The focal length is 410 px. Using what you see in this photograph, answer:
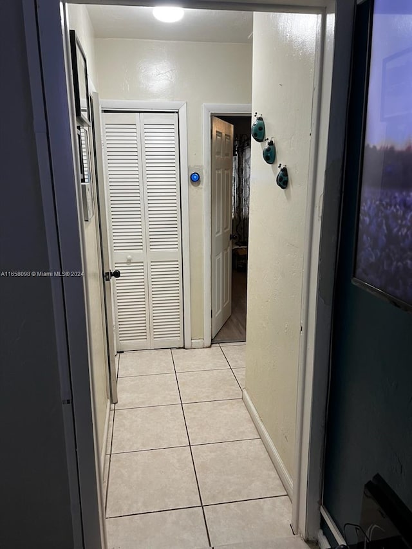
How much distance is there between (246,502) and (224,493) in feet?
0.39

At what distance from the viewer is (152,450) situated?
2.36m

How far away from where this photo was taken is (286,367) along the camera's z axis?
79.6 inches

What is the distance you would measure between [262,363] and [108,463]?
101cm

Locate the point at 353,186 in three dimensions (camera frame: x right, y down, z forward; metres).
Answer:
(0.49, -0.29, 1.36)

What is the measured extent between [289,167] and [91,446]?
56.0 inches

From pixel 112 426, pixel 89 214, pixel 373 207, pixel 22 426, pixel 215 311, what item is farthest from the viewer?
pixel 215 311

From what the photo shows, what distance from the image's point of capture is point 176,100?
3273mm

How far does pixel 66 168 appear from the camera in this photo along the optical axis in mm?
1278

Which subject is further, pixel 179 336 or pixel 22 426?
pixel 179 336

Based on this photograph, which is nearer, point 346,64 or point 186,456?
point 346,64

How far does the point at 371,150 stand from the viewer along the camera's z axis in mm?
1170

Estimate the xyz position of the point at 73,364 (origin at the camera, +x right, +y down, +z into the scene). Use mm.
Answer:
(-460, 313, 1431)

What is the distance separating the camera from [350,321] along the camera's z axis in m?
1.43

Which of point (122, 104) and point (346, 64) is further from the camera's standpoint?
point (122, 104)

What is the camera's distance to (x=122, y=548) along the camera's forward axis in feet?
5.66

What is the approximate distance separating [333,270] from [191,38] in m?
2.50

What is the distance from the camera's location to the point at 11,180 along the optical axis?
1.29 meters

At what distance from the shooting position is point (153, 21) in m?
2.77

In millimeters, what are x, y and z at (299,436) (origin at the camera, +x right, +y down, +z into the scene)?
(388, 672, 1706)

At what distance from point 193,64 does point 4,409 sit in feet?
9.37

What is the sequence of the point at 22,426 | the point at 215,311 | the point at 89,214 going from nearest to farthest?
the point at 22,426 → the point at 89,214 → the point at 215,311

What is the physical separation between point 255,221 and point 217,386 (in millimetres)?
1317
